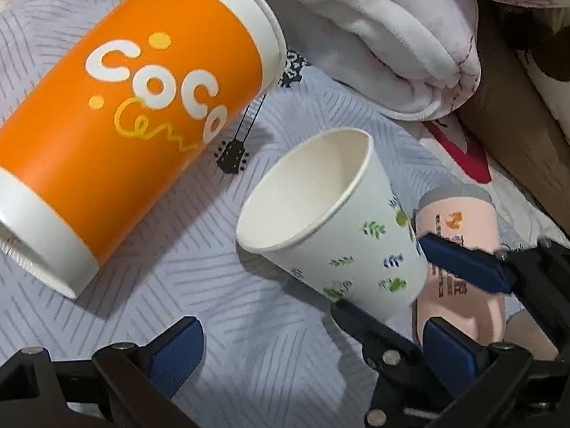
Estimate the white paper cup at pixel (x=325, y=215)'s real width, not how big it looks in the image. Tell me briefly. Around 2.4 inches across.
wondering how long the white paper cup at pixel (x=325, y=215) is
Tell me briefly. My estimate is 3.6 inches.
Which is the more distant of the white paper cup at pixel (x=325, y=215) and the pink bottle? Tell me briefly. That's the pink bottle.
